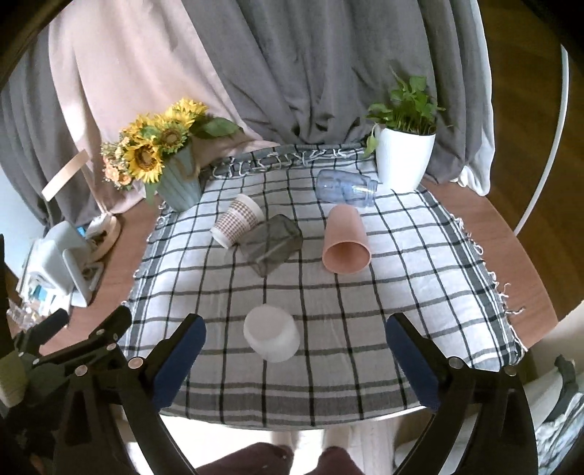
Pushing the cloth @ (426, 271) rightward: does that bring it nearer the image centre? no
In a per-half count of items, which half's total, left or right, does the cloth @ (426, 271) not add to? left
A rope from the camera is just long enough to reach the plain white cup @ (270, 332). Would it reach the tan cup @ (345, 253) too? no
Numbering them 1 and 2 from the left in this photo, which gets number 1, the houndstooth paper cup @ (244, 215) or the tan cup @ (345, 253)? the houndstooth paper cup
